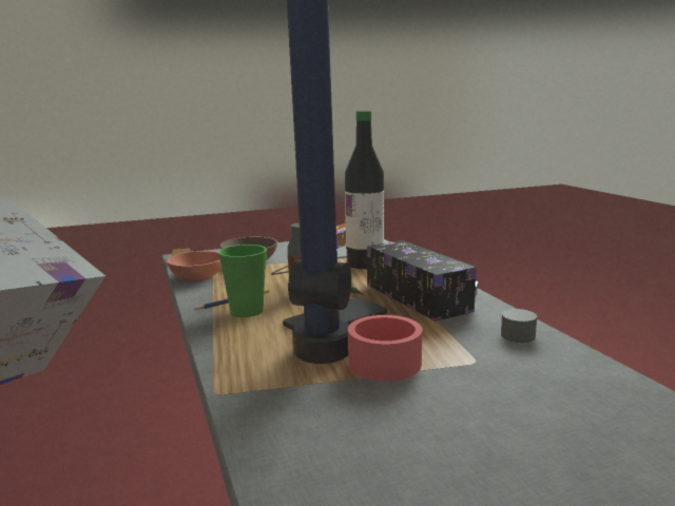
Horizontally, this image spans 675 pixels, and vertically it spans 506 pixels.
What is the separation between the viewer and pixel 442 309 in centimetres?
87.4

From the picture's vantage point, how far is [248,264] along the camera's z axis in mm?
877

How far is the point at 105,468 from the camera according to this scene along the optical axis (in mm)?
1712

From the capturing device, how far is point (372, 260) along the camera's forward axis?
101.5 cm

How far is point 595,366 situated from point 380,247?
41.4 centimetres

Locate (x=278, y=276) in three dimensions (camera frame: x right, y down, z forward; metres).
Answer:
(-0.111, 0.045, 1.108)

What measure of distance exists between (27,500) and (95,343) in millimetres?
1066

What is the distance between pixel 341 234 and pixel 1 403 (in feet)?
5.089

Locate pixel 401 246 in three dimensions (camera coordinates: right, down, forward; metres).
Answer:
(0.113, -0.012, 1.019)

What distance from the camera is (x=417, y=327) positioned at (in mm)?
730

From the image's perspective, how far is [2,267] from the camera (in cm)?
25.9

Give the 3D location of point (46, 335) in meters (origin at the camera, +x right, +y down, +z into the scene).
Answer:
(-0.149, 0.042, 0.302)

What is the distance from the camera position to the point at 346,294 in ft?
2.473

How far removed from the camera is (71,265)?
300 mm

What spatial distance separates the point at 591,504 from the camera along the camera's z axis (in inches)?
18.88

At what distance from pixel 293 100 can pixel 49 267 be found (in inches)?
17.41
